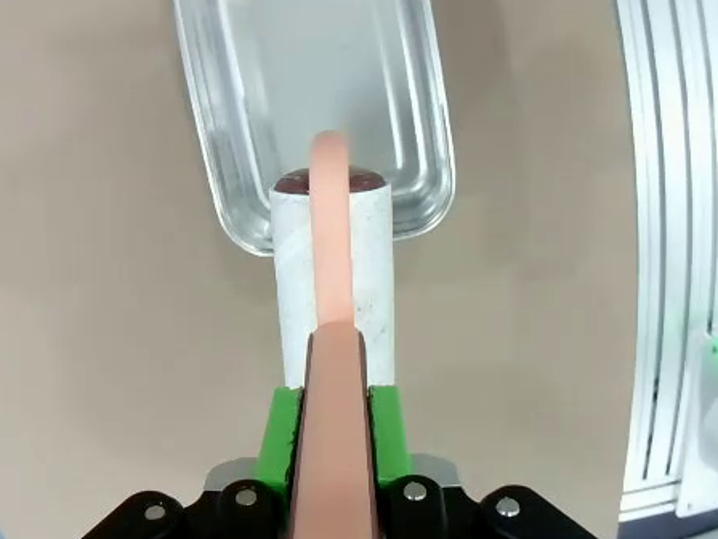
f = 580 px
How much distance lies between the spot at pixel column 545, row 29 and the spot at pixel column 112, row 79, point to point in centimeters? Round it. 27
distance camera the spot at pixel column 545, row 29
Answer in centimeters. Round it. 32
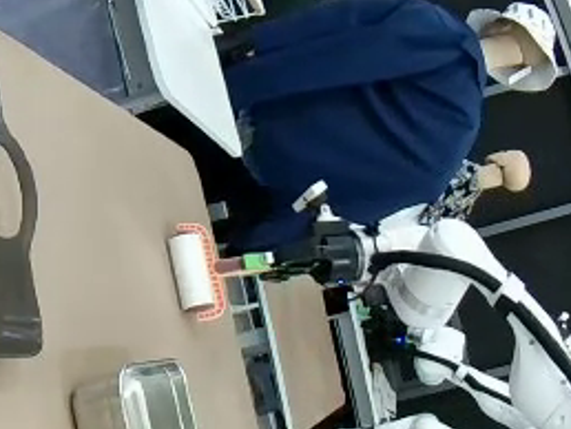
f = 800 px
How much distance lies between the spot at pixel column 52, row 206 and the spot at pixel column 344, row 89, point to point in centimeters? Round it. 131
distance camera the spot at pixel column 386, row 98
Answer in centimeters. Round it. 195
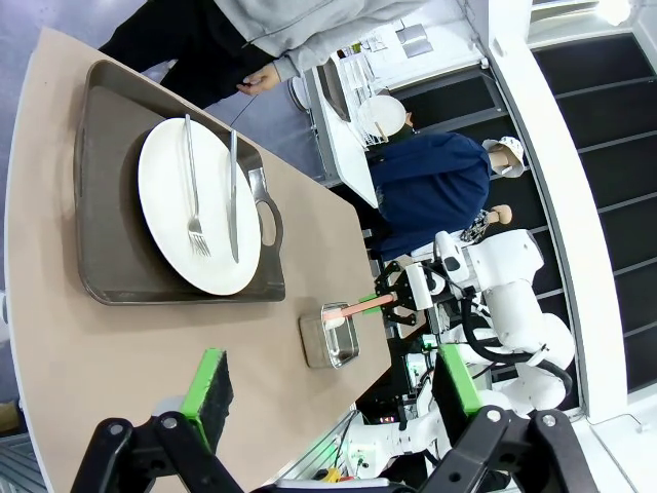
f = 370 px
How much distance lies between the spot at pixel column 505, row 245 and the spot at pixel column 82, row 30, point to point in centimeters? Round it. 172
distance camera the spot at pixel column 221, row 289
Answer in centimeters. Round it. 48
